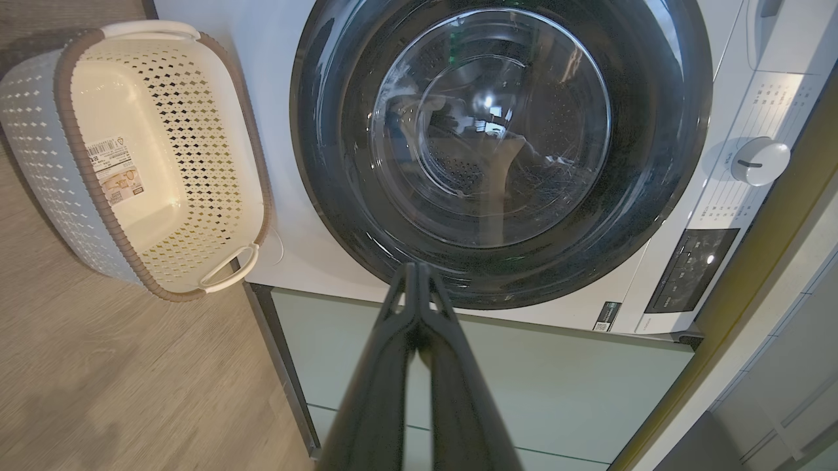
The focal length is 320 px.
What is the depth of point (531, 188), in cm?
43.5
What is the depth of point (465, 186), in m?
0.46
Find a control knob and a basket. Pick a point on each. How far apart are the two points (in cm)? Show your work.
Control knob: pixel (759, 159), depth ≈ 34.1 cm
Basket: pixel (163, 129), depth ≈ 45.7 cm
Difference across the image ≈ 75.7 cm
Depth difference = 45.7 − 34.1 = 11.6 cm
Distance = √(difference across the image² + depth difference²) = √(75.7² + 11.6²) = 76.6 cm
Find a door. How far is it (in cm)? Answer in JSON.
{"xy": [341, 195], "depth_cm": 45.4}
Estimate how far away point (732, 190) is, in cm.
37.2
